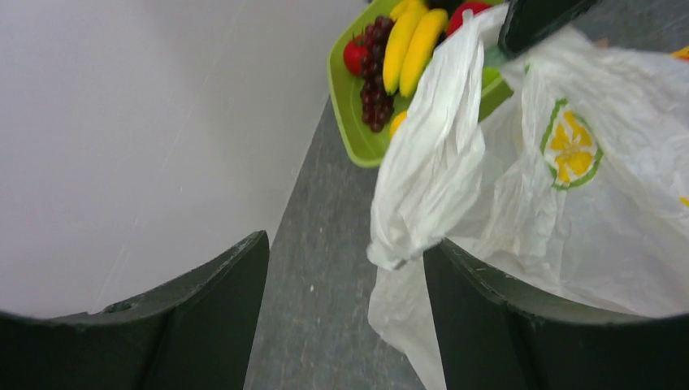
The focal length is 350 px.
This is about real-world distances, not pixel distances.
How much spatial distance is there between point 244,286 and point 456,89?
0.101m

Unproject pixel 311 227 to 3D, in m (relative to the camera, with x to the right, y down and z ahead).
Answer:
(-0.068, 0.055, 0.619)

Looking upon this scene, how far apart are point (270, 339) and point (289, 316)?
52 millimetres

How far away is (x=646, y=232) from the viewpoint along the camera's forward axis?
0.201 meters

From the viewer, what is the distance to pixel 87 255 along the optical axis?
1.587 feet

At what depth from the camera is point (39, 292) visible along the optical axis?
45.0 cm

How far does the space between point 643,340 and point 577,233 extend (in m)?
0.202

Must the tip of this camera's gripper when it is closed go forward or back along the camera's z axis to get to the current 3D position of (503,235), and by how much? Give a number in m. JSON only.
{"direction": "forward", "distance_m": 0.063}

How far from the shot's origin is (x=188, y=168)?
573 mm

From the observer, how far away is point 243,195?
0.638 metres

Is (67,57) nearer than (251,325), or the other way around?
(251,325)

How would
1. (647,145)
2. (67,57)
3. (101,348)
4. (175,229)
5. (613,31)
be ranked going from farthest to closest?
(175,229) > (67,57) > (613,31) > (647,145) > (101,348)

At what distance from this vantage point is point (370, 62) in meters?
0.568

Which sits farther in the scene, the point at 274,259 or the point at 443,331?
the point at 274,259

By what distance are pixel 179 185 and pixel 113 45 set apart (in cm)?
21.8

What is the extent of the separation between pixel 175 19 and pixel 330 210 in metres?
0.392

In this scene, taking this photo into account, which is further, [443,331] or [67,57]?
[67,57]

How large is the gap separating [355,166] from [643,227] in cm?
44.6

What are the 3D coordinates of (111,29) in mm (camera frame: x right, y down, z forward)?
(-339, -237, 495)

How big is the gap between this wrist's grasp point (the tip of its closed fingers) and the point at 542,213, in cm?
12.5

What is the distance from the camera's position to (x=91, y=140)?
0.483 metres

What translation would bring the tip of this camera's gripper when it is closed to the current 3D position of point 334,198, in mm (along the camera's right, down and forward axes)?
(-26, -15, 461)

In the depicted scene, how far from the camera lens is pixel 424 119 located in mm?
129

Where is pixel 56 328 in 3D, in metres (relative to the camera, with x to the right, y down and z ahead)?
(-0.035, 0.016, 0.042)

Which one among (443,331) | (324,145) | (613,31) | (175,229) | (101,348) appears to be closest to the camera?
(101,348)

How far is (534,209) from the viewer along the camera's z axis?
0.657ft

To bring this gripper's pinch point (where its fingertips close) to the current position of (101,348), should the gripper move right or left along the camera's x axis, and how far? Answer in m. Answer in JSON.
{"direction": "left", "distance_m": 0.033}
